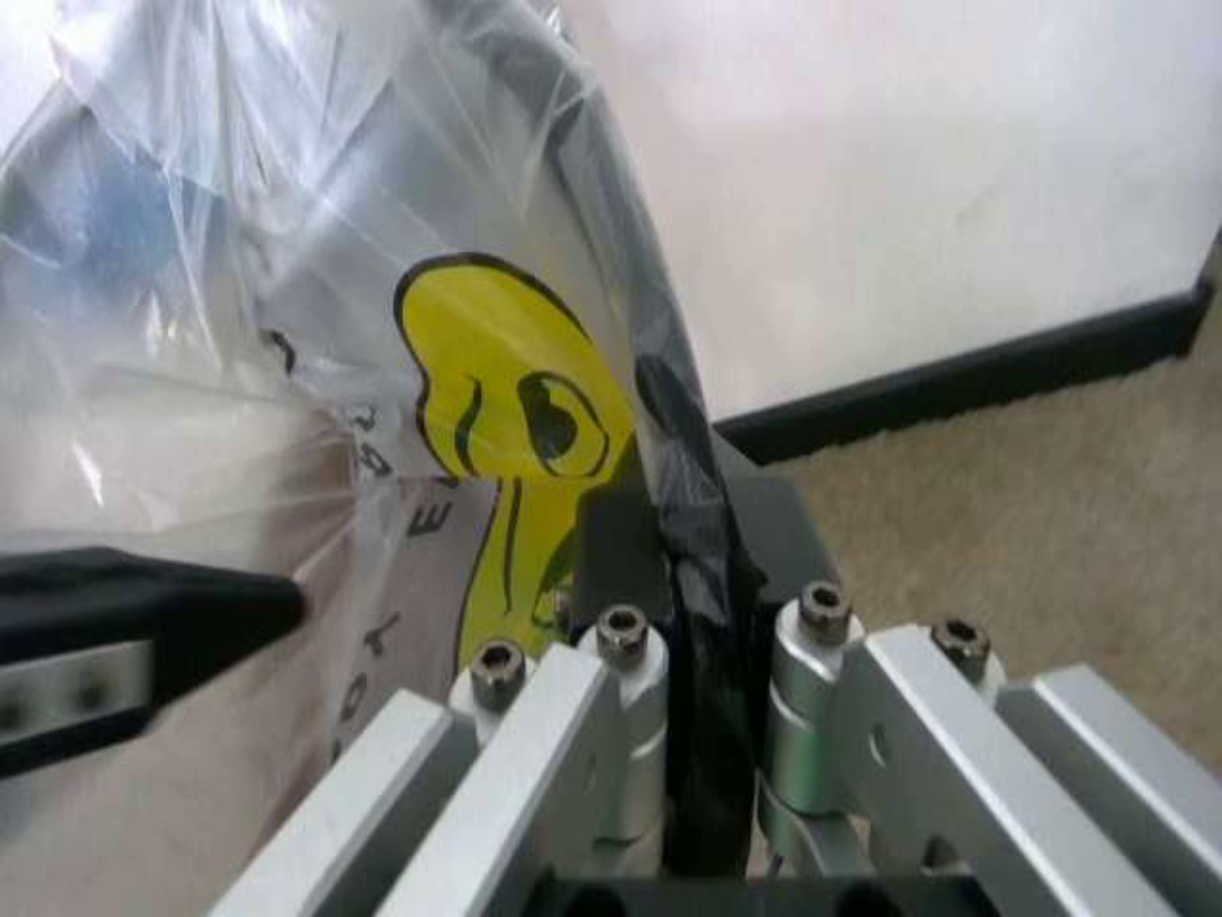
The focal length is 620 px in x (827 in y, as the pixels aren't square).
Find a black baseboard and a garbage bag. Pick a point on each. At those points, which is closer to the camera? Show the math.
Black baseboard: at (1131, 339), depth ≈ 48.4 cm
Garbage bag: at (340, 323), depth ≈ 14.2 cm
Comparison: 14.2 < 48.4
Closer to the camera: garbage bag
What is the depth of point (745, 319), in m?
0.469
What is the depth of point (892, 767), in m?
0.076
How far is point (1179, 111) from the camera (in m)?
0.382
